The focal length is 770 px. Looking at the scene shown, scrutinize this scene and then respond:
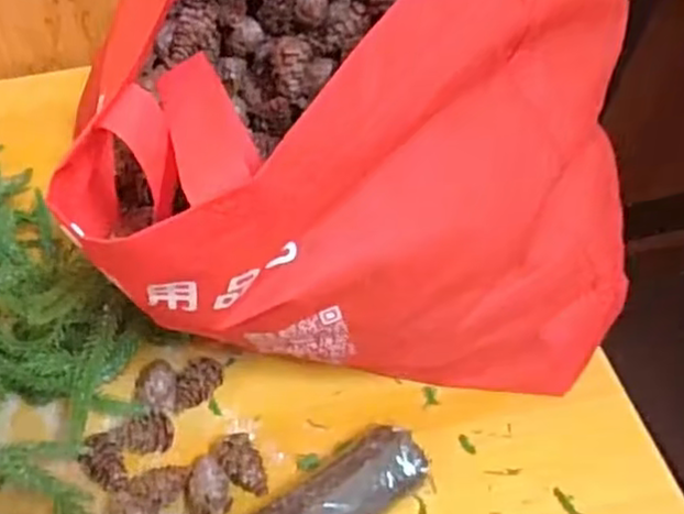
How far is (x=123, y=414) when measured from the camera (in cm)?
43.0

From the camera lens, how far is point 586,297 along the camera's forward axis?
1.514 ft

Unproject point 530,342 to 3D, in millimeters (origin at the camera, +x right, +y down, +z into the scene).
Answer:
(101, 49, 451)

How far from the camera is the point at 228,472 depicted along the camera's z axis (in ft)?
1.32

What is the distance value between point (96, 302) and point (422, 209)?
0.563 feet

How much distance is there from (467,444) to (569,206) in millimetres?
139

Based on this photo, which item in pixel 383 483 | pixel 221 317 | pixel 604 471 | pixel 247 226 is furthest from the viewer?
pixel 604 471

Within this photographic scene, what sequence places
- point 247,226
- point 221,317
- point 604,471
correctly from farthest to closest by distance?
1. point 604,471
2. point 221,317
3. point 247,226

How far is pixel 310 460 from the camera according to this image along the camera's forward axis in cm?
42.5

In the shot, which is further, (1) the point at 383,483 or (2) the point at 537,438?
(2) the point at 537,438

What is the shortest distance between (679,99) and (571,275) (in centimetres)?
34.4

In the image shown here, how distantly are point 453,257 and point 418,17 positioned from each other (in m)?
0.12

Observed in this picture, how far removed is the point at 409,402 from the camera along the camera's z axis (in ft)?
1.51

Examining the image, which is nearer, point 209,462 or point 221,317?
point 221,317

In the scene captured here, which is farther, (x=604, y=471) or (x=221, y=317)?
(x=604, y=471)

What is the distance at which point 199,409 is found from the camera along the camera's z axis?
43.5cm

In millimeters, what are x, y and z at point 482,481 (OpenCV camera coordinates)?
(74, 124, 435)

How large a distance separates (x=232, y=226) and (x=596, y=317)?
268mm

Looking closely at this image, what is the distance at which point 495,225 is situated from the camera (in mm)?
399

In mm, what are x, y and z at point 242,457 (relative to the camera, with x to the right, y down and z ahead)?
(-54, 108, 404)

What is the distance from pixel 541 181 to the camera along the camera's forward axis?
1.346 feet

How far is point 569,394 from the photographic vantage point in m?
0.48

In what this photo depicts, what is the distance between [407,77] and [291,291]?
0.10 m
